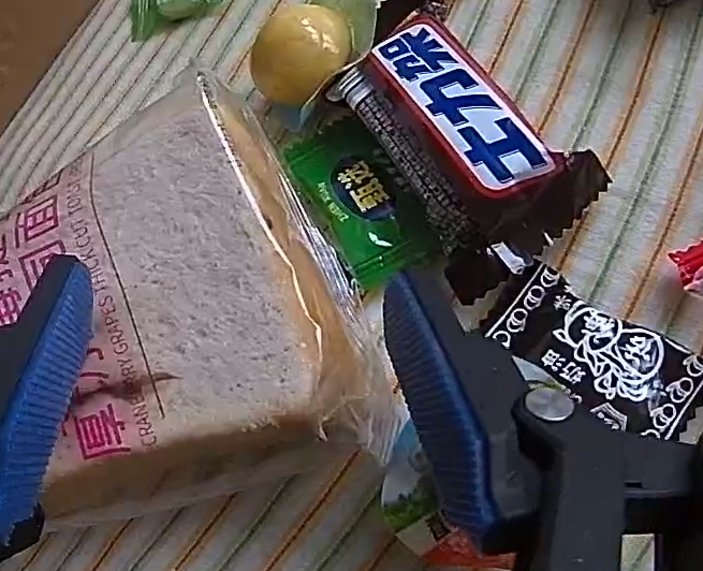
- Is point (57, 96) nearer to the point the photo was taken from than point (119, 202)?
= no
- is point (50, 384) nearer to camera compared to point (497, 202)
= yes
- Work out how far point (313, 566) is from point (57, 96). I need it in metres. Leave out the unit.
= 0.187
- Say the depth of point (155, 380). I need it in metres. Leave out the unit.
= 0.135
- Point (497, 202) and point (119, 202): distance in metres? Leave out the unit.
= 0.082
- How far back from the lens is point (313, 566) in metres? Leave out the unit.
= 0.144
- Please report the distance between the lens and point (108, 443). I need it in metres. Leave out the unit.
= 0.134
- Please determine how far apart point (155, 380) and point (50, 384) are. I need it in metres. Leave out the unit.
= 0.041
